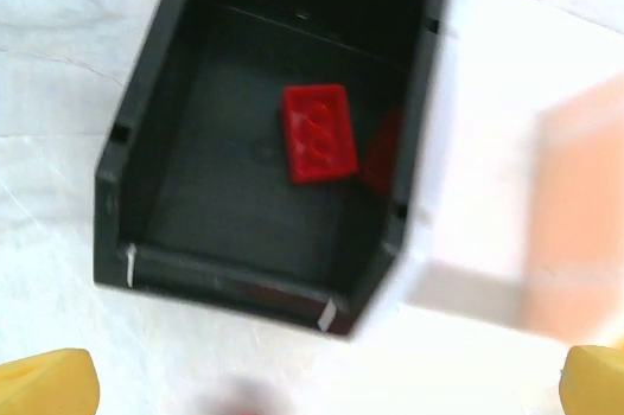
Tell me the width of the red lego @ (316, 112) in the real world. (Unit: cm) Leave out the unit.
3.5

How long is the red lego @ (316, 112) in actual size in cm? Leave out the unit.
5.1

